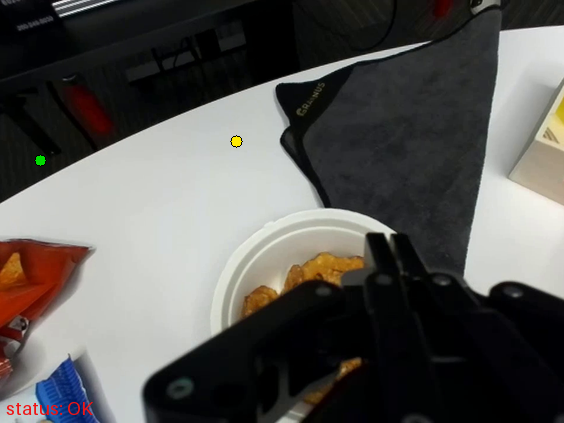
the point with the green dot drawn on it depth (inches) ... 56
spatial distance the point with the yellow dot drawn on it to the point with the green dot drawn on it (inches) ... 48
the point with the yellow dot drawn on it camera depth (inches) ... 17
